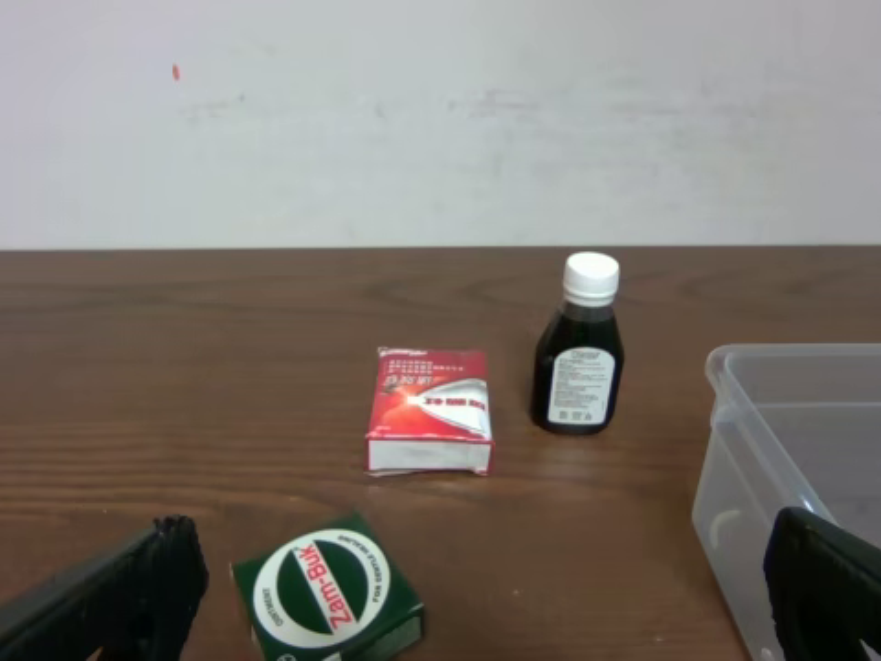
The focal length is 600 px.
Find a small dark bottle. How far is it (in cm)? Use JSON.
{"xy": [579, 349], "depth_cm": 34.1}
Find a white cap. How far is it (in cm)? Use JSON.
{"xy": [590, 267], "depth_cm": 32.8}
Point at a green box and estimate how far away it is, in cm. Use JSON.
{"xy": [329, 597], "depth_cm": 24.2}
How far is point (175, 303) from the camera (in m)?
0.498
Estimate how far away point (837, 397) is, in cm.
28.1
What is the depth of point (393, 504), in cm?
32.1
